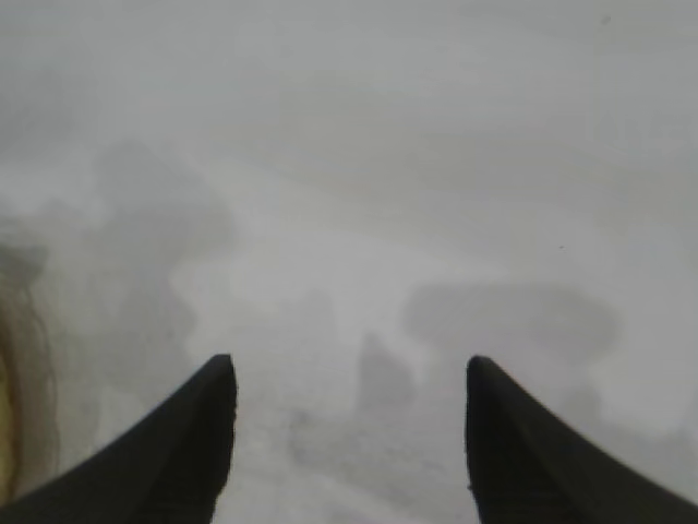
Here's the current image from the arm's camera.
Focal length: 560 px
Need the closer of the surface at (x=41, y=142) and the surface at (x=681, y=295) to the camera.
the surface at (x=681, y=295)

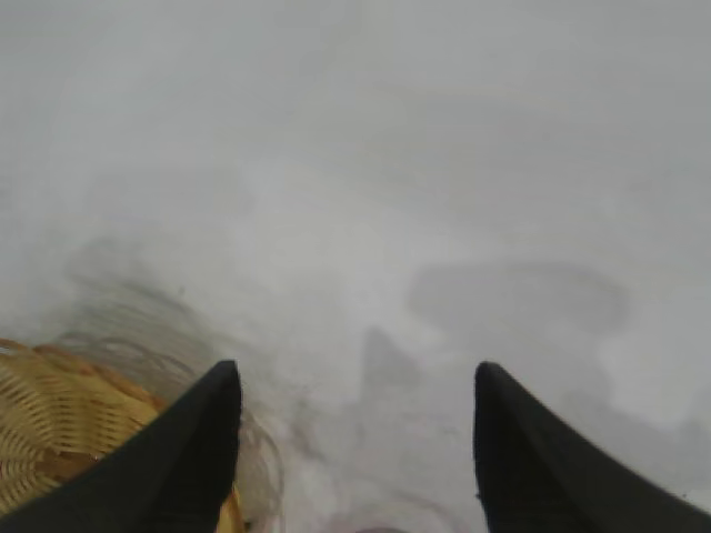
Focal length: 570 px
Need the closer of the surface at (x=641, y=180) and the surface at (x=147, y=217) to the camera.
the surface at (x=641, y=180)

